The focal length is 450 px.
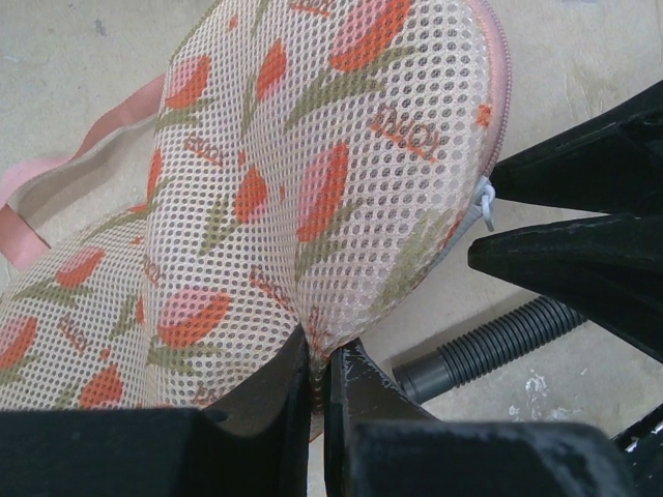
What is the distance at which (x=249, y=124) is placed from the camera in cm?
16.5

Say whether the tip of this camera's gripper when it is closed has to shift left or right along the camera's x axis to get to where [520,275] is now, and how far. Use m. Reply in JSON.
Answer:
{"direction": "right", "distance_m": 0.053}

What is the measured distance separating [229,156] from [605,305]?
0.139 m

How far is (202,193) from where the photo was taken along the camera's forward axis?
0.582 ft

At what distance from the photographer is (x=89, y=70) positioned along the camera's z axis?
10.54 inches

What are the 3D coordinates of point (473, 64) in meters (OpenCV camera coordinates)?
(0.034, -0.044, 0.104)

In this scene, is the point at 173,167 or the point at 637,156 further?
the point at 173,167

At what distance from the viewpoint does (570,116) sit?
0.272 meters

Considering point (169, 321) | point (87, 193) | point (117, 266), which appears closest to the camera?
point (169, 321)

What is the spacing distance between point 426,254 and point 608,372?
225 millimetres

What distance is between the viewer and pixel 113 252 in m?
0.215

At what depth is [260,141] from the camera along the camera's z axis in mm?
157

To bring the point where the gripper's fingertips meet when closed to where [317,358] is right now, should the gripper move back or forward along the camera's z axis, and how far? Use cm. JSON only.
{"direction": "back", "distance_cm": 3.6}

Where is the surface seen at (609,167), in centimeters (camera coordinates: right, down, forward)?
(7.4, -2.1, 11.4)

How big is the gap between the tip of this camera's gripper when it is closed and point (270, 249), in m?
0.033

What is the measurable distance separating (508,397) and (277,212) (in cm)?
19.2

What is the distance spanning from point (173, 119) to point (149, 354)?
9.7cm

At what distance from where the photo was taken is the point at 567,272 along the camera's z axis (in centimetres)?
11.0

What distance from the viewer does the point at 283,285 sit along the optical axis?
0.145 m

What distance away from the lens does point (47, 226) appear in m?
0.259

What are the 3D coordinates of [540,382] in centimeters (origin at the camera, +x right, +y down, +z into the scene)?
(12.4, 8.0, 25.7)

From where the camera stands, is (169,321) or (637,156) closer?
(637,156)

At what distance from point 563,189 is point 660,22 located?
24.6 cm

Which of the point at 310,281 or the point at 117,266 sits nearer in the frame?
the point at 310,281

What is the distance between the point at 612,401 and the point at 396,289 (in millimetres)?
232

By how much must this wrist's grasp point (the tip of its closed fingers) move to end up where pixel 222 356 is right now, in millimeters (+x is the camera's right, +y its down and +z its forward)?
(-36, 10, 3)

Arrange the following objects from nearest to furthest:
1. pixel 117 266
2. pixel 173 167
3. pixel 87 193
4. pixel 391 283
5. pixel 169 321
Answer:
1. pixel 391 283
2. pixel 169 321
3. pixel 173 167
4. pixel 117 266
5. pixel 87 193
